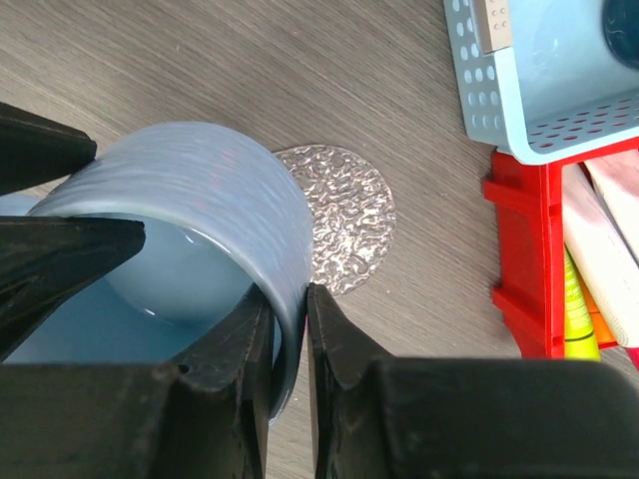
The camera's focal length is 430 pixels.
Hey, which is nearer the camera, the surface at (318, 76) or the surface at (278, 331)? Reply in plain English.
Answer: The surface at (278, 331) is the nearer one.
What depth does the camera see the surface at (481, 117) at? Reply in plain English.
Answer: It's about 282 mm away.
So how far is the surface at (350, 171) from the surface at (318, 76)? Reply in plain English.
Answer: ~69 mm
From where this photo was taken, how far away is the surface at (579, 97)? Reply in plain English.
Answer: Roughly 317 mm.
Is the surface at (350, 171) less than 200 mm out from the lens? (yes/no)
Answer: no
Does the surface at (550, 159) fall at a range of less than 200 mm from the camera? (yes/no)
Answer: no
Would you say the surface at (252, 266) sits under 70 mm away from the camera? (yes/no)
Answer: no
